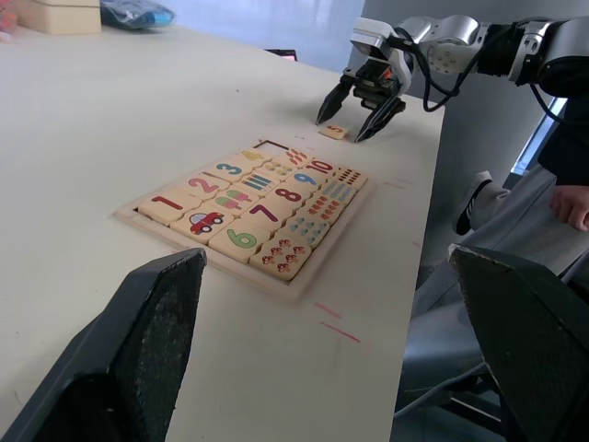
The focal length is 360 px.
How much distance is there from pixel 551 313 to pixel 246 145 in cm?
32.5

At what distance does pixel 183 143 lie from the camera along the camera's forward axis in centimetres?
33.2

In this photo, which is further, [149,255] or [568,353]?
[149,255]

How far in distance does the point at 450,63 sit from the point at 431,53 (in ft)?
0.091

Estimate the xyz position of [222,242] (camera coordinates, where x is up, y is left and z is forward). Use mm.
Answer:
(-14, 43, 220)

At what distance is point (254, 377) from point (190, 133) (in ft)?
0.867

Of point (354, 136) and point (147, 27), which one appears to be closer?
point (354, 136)

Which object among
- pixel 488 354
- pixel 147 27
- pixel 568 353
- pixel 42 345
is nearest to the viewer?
pixel 568 353

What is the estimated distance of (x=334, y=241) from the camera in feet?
0.829

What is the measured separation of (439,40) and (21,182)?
447 mm

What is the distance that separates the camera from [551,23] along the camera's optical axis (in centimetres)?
40.1

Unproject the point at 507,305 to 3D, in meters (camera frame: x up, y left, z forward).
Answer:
(-0.018, -0.045, 0.077)

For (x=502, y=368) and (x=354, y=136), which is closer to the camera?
(x=502, y=368)

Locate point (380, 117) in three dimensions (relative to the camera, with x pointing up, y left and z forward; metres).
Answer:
(0.126, -0.107, 0.447)

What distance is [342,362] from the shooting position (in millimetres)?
171

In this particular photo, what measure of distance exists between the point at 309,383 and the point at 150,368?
10.8 cm

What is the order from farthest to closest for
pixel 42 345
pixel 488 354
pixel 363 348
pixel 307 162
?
pixel 307 162, pixel 363 348, pixel 42 345, pixel 488 354

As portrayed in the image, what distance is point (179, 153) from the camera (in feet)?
1.024

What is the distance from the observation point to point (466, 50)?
0.430m

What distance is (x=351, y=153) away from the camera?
0.408m

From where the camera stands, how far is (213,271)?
20.2 cm

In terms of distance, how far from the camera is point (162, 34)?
0.764 metres

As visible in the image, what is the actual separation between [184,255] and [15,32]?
0.656 meters
